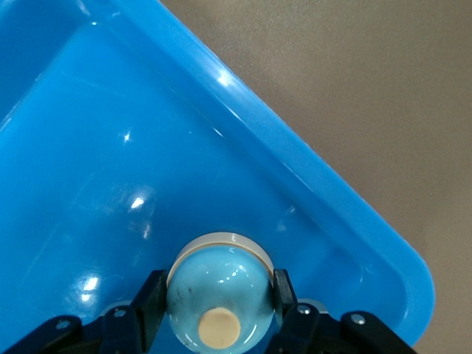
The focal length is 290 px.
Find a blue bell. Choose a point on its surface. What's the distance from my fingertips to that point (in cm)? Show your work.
Where the fingertips would meet: pixel (218, 282), depth ≈ 16.4 cm
Blue bell: pixel (215, 293), depth ≈ 12.9 cm
Ahead = object depth - fingertip depth = 12.9 - 16.4 = -3.5 cm
Right of the fingertips ≈ 0.1 cm
Down from the fingertips ≈ -0.7 cm
Distance = √(ahead² + right² + down²) = √((-3.5)² + 0.1² + (-0.7)²) = 3.6 cm
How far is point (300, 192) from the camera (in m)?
0.147
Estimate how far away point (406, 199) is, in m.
0.168
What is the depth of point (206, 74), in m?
0.125
